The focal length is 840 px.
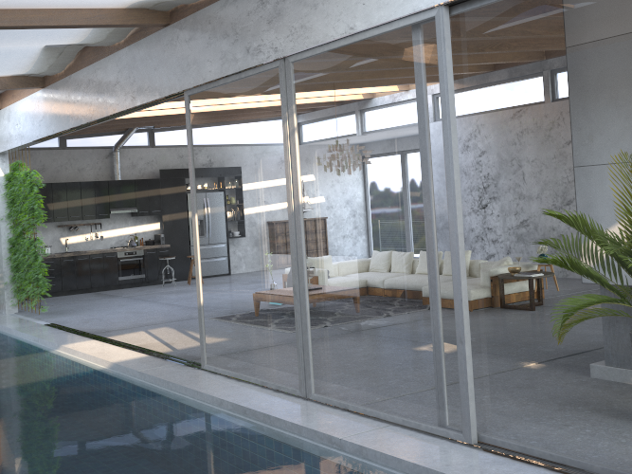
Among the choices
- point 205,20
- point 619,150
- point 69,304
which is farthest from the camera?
point 69,304

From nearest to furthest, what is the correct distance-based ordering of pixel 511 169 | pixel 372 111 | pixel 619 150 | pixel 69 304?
pixel 619 150 < pixel 511 169 < pixel 372 111 < pixel 69 304

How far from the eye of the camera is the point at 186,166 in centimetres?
1911

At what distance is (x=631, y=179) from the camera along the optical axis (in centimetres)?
428

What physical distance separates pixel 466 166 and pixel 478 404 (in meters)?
1.49

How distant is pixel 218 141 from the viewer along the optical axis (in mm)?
7679

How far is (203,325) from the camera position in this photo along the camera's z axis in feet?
26.9

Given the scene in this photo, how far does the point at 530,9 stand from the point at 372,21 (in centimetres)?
130

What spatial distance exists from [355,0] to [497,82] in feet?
4.60

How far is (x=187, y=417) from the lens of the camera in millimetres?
6671

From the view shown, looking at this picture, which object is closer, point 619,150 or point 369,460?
point 619,150

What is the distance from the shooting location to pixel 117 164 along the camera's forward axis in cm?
1798

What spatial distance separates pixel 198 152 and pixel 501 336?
12.9ft

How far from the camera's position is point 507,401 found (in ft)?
16.8

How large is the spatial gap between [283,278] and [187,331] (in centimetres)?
433

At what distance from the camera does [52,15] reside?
25.2 feet

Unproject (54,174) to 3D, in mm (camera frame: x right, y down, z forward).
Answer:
(-5450, -1293, 17386)

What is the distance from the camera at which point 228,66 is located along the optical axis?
7390 mm

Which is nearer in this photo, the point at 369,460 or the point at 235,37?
the point at 369,460

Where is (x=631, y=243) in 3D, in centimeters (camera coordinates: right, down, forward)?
(161, 3, 432)

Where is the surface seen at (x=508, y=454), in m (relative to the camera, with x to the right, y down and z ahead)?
(1.13, 1.27, 5.02)

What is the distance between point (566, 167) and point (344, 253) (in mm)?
2042

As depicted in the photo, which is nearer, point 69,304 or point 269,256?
point 269,256
